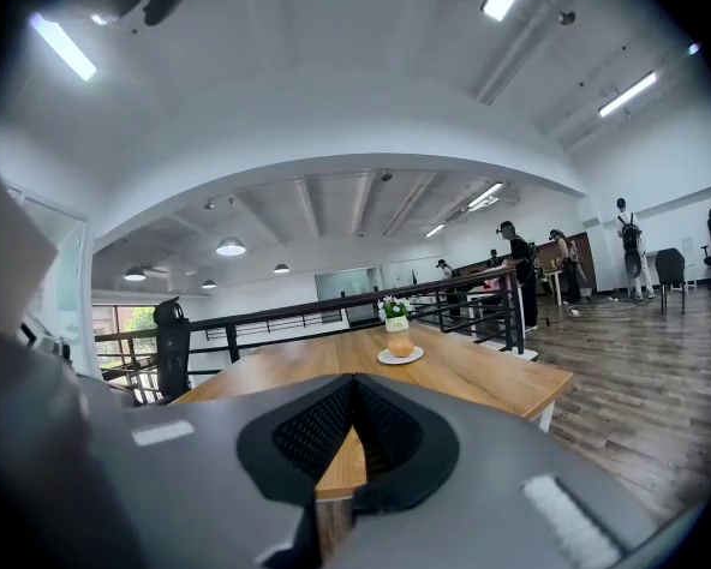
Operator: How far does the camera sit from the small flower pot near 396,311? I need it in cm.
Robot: Approximately 92.9 cm.
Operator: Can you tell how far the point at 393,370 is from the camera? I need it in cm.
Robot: 49.7 cm from the camera.
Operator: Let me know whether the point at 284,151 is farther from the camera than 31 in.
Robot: Yes.
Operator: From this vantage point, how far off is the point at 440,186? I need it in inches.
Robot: 165.7 in or so.
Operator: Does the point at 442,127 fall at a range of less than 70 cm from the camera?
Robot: No.
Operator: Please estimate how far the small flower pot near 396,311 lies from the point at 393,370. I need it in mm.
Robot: Straight line: 459 mm.
